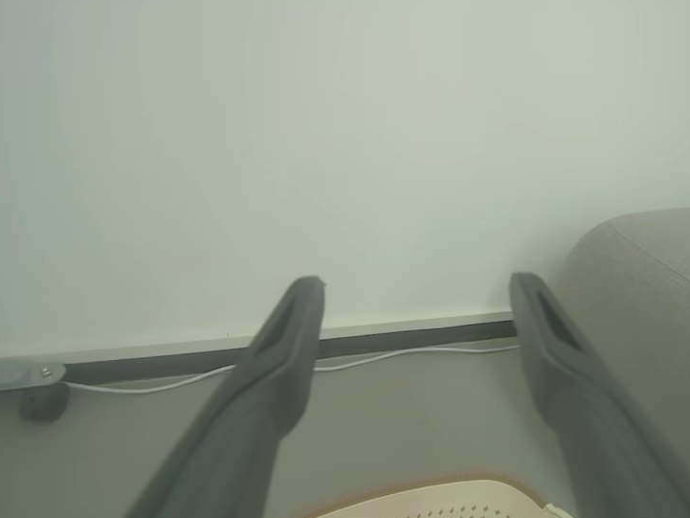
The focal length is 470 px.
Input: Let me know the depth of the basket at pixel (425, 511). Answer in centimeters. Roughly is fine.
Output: 50
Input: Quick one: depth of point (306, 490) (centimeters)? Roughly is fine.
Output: 65
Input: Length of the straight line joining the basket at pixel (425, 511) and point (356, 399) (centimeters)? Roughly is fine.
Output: 30
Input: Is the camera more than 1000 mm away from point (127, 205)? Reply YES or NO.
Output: NO
